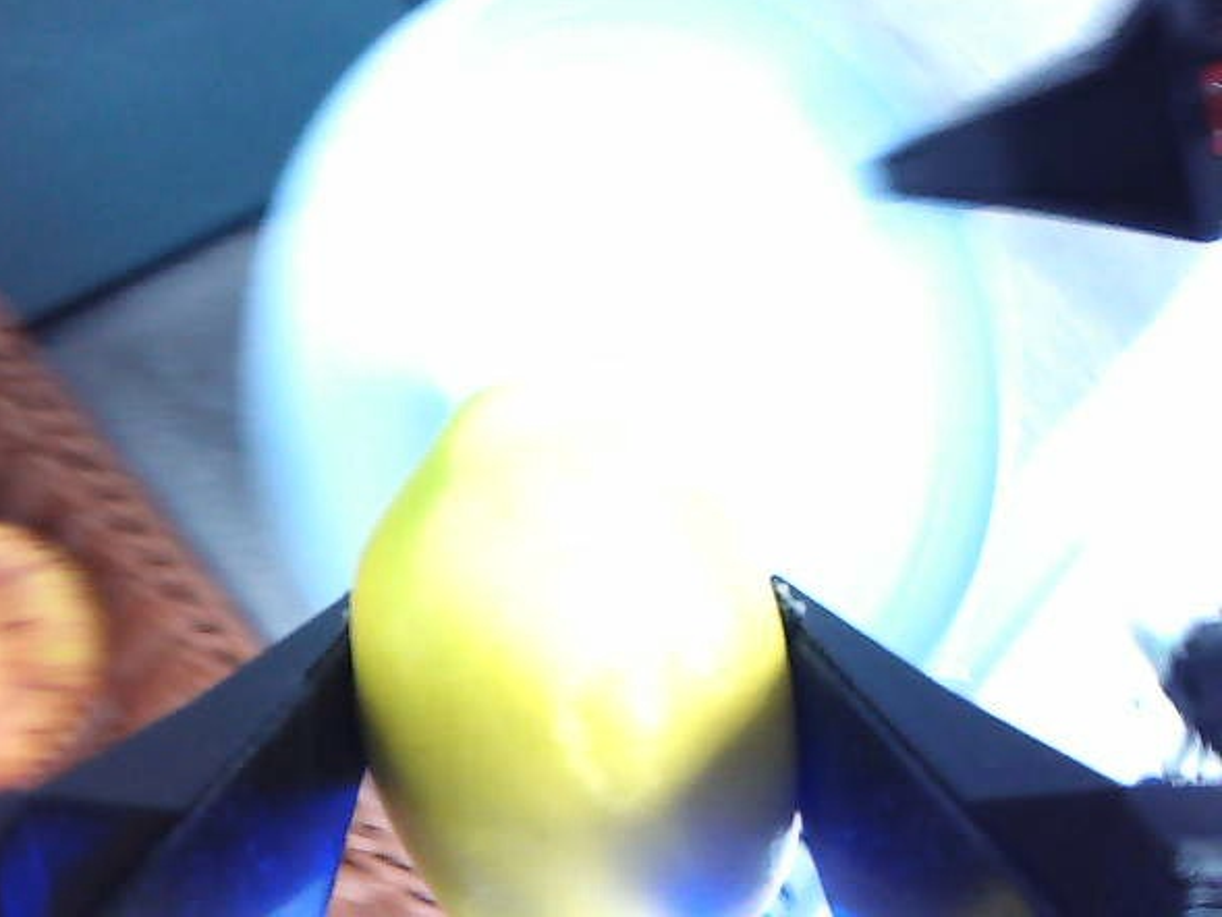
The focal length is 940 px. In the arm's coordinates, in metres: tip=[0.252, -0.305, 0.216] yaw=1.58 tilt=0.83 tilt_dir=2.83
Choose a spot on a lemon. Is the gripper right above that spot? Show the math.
Lemon: pixel (569, 667)
Where the gripper would land: (573, 610)
Offset right in the image ≈ -0.013 m
Offset up in the image ≈ -0.015 m
Image right, in the arm's axes = (cos(yaw), sin(yaw)) = (cos(1.58), sin(1.58)) = (-0.009, 1.000)
Image up, in the arm's axes = (-sin(yaw), cos(yaw)) = (-1.000, -0.009)
Move = offset right × image right + offset up × image up = -0.013 × (-0.009, 1.000) + (-0.015) × (-1.000, -0.009) = (0.015, -0.013) m
Target = tip + move = (0.252, -0.305) + (0.015, -0.013) = (0.267, -0.318) m
Distance to move = √(0.015² + (-0.013)²) = 0.01985 m
Lined up (within 0.02 m)? 0.01985 < 0.02, so yes
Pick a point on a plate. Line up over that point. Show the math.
Plate: pixel (623, 256)
Where the gripper would land: (573, 610)
Offset right in the image ≈ 0.032 m
Offset up in the image ≈ 0.101 m
Image right, in the arm's axes = (cos(yaw), sin(yaw)) = (cos(1.58), sin(1.58)) = (-0.009, 1.000)
Image up, in the arm's axes = (-sin(yaw), cos(yaw)) = (-1.000, -0.009)
Move = offset right × image right + offset up × image up = 0.032 × (-0.009, 1.000) + 0.101 × (-1.000, -0.009) = (-0.101, 0.031) m
Target = tip + move = (0.252, -0.305) + (-0.101, 0.031) = (0.151, -0.274) m
Distance to move = √((-0.101)² + 0.031²) = 0.106 m
Lined up already (within 0.02 m)? 0.106 ≥ 0.02, so no
